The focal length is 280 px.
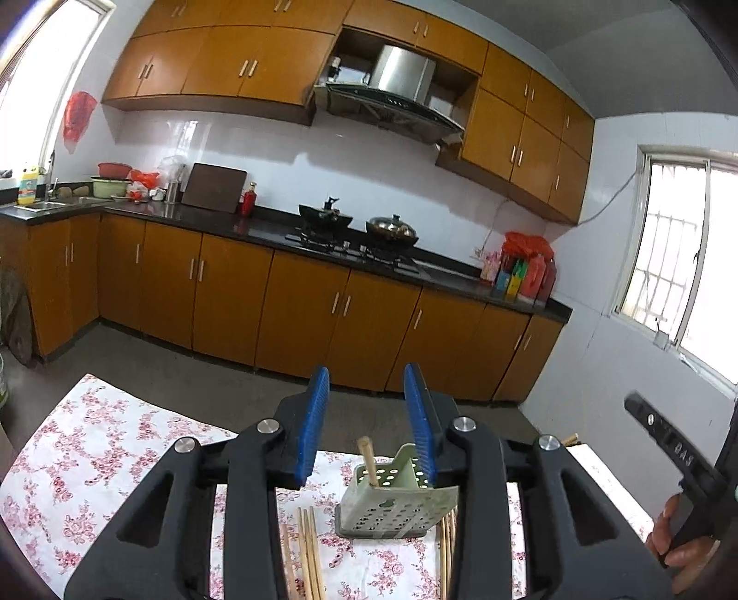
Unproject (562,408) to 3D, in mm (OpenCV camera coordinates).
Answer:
(1321, 738, 1502)

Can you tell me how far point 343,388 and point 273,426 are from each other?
1633mm

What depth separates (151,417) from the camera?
0.32 m

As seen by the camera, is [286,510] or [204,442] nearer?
[286,510]

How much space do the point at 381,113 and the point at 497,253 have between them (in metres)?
1.30

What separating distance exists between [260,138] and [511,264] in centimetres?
199.7

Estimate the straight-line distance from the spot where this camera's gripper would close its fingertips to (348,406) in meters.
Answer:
1.47

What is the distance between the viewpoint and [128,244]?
1106mm

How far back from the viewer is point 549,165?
150.1 centimetres

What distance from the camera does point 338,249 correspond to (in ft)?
4.70

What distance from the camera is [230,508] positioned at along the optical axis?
47mm

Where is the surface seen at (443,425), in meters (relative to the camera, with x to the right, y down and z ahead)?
(0.024, 0.040, 0.081)

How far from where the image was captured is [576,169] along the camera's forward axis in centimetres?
152.9

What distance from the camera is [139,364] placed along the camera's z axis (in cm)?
113.4

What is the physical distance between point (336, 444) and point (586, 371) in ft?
5.20

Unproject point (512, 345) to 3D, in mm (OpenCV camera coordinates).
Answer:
(927, 294, 1647)

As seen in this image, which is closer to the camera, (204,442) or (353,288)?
(204,442)

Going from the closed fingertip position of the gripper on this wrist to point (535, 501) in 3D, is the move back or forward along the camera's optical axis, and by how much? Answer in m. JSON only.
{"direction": "back", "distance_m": 0.077}

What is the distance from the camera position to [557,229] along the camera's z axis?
1896 mm

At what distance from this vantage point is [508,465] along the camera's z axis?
0.215ft

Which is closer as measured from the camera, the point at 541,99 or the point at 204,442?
the point at 204,442

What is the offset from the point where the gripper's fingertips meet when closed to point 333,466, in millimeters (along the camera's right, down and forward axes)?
(-53, 222, 253)

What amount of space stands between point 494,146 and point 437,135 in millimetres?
357

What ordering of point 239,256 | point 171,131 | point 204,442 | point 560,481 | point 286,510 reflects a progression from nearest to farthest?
1. point 560,481
2. point 286,510
3. point 204,442
4. point 239,256
5. point 171,131

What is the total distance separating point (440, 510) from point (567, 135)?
2.31 meters

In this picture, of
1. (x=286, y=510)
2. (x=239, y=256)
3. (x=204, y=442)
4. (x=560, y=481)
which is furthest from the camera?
(x=239, y=256)

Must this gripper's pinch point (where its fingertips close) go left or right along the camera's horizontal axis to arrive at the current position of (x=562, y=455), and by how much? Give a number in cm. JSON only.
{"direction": "right", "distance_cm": 5.7}
